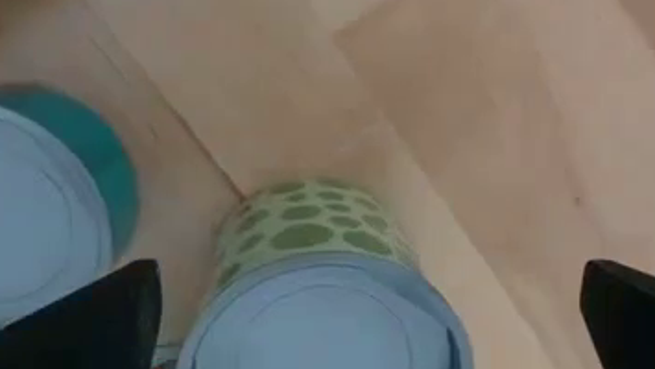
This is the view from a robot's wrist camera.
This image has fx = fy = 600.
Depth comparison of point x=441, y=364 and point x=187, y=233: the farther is point x=187, y=233.
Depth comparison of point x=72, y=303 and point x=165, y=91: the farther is point x=165, y=91.
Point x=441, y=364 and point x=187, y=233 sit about 3.2 inches from each other.
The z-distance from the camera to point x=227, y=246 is 6.0 inches.
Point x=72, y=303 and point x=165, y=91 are 3.6 inches apart.
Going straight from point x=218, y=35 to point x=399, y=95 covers 2.1 inches.
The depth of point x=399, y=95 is 6.7 inches.
